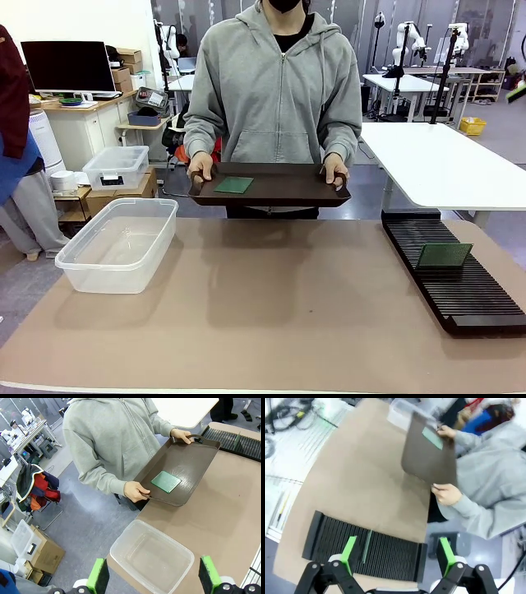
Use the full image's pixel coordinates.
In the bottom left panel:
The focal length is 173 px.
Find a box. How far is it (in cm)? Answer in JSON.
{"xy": [153, 558], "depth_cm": 75.8}
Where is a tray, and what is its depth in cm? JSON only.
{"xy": [192, 456], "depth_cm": 75.3}
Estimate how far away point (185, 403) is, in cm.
141.2
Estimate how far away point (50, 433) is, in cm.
373.6
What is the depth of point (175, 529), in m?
0.801
